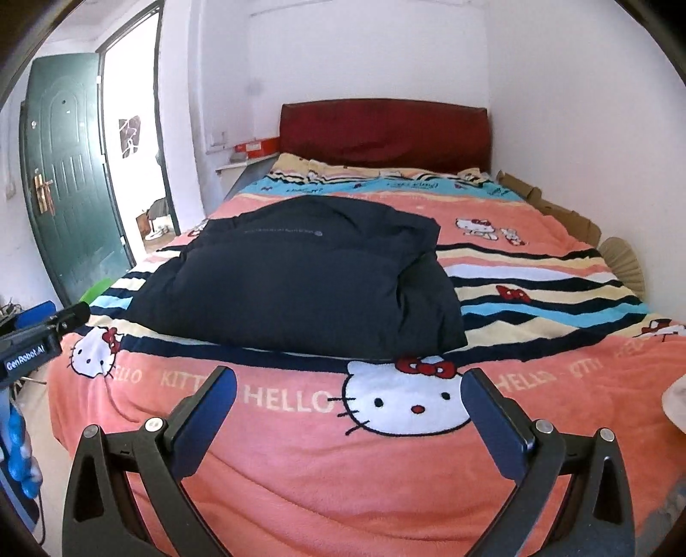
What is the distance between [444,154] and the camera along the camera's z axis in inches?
58.51

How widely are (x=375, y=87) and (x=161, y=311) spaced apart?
6.105 feet

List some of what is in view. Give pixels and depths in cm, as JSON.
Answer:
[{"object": "pink striped Hello Kitty blanket", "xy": [403, 399], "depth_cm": 25.6}]

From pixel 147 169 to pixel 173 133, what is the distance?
60.94 inches

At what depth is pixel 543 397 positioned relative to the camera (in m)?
0.206

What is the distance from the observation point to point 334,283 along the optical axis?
30.0 centimetres

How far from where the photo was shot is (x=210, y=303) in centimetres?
31.5

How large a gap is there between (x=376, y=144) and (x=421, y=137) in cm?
30.1

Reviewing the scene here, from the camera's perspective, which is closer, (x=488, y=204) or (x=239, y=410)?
(x=239, y=410)

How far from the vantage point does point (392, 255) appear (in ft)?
1.111

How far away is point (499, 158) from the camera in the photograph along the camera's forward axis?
1.370m

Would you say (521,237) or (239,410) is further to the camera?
(521,237)

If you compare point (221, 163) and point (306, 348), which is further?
point (221, 163)

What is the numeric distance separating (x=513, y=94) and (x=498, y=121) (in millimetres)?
273

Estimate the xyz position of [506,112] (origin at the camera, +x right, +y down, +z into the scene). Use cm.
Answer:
(97.3, -110.2, 112.0)

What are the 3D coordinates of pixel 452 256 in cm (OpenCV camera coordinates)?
(24.5, -8.4, 58.4)

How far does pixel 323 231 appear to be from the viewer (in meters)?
0.340

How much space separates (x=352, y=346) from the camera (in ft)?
0.948
